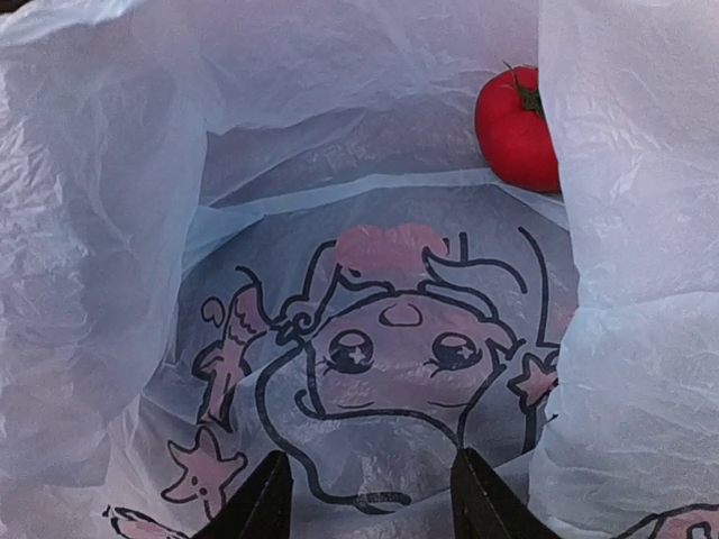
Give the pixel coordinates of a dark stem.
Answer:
(529, 100)

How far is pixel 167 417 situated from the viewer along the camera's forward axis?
159 millimetres

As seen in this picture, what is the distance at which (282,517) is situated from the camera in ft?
0.273

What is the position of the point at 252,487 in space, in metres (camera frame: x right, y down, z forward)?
(-0.025, 0.049, 0.072)

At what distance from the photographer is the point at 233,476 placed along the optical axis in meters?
0.145

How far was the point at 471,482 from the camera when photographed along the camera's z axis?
2.85 inches

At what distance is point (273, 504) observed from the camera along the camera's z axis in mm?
77

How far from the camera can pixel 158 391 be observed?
16.5cm

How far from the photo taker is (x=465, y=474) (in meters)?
0.077

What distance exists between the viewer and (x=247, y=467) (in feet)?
0.481
